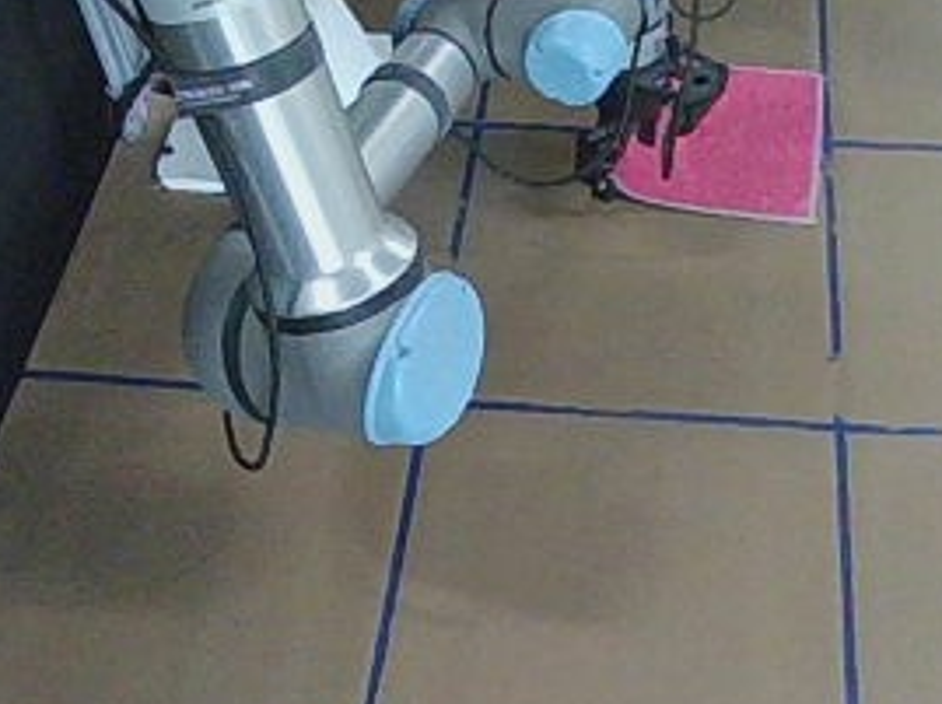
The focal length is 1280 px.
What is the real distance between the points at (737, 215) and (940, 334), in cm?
25.4
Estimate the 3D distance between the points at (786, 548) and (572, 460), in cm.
21.6
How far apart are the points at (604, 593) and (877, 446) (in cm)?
30.4
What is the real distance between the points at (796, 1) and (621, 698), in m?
0.968
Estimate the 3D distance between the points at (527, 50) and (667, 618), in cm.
50.0
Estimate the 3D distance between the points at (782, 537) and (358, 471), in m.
0.398
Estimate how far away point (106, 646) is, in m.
1.100
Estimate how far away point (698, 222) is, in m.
1.390
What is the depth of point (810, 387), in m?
1.265
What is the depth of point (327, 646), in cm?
110.3
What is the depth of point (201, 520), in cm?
117.4
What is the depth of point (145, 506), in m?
1.187
